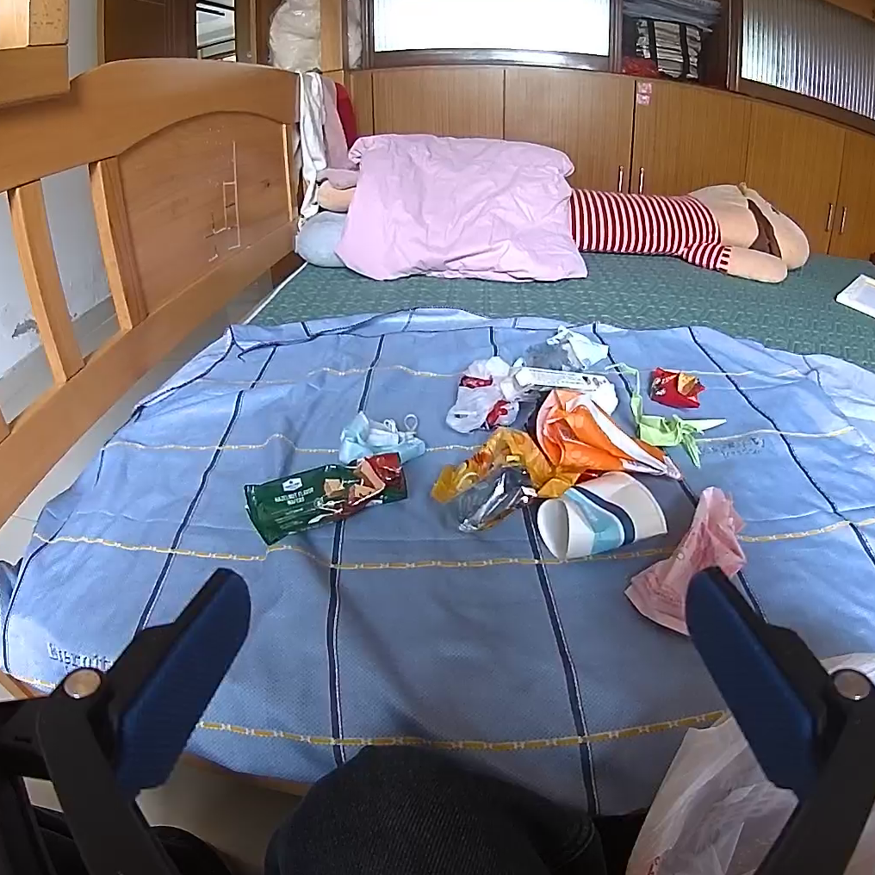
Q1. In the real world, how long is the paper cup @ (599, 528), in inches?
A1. close to 4.0 in

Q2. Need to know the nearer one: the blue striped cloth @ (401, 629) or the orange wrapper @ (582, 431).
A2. The blue striped cloth is closer.

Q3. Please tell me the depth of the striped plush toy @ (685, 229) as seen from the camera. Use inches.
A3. 45.0 in, roughly.

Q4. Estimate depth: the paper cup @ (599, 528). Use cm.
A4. It's about 39.6 cm away.

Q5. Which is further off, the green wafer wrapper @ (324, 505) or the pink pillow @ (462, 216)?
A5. I think the pink pillow.

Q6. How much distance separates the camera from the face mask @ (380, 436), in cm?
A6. Around 51.3 cm.

